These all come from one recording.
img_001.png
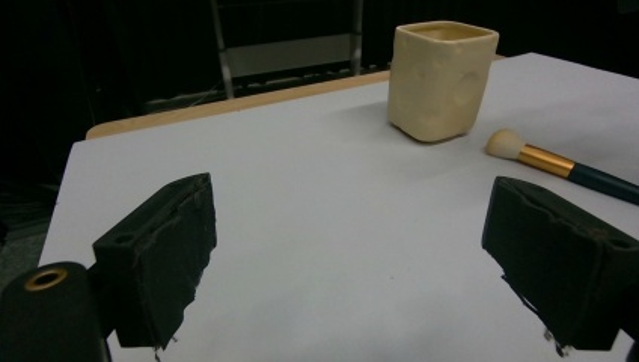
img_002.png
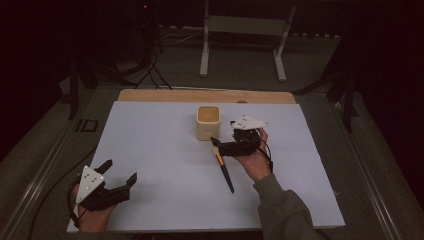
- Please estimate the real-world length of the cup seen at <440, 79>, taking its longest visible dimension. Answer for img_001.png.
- Estimated 14.3 cm.
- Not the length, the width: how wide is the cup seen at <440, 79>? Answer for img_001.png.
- Probably around 10.0 cm.
